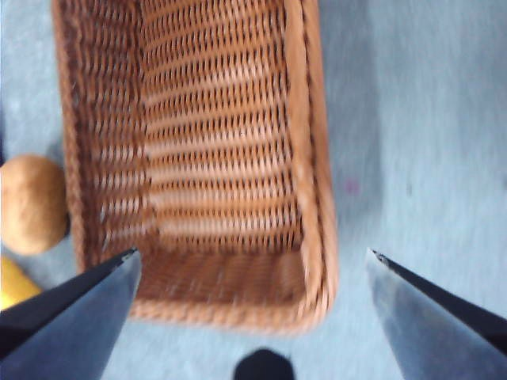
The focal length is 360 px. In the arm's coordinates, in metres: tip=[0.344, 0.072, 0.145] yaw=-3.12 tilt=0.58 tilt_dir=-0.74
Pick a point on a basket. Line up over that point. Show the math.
Basket: at (194, 100)
Where the gripper would land: (313, 238)
Gap right in the image: about -0.110 m
Gap up in the image: about 0.097 m
Image right, in the arm's axes = (cos(yaw), sin(yaw)) = (cos(-3.12), sin(-3.12)) = (-1.000, -0.022)
Image up, in the arm's axes = (-sin(yaw), cos(yaw)) = (0.022, -1.000)
Move = gap right * image right + gap up * image up = -0.110 * (-1.000, -0.022) + 0.097 * (0.022, -1.000) = (0.112, -0.095) m
Goal = tip + move = (0.344, 0.072) + (0.112, -0.095) = (0.456, -0.023) m
Distance to move = sqrt(0.112^2 + (-0.095)^2) = 0.147 m
Lined up before the move (within 0.02 m)? 0.147 >= 0.02, so no
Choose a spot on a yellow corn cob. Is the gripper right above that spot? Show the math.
Yellow corn cob: at (18, 288)
Where the gripper would land: (313, 238)
Gap right in the image: about -0.309 m
Gap up in the image: about -0.072 m
Image right, in the arm's axes = (cos(yaw), sin(yaw)) = (cos(-3.12), sin(-3.12)) = (-1.000, -0.022)
Image up, in the arm's axes = (-sin(yaw), cos(yaw)) = (0.022, -1.000)
Move = gap right * image right + gap up * image up = -0.309 * (-1.000, -0.022) + (-0.072) * (0.022, -1.000) = (0.307, 0.079) m
Goal = tip + move = (0.344, 0.072) + (0.307, 0.079) = (0.651, 0.151) m
Distance to move = sqrt(0.307^2 + 0.079^2) = 0.317 m
Lined up (within 0.02 m)? 0.317 >= 0.02, so no
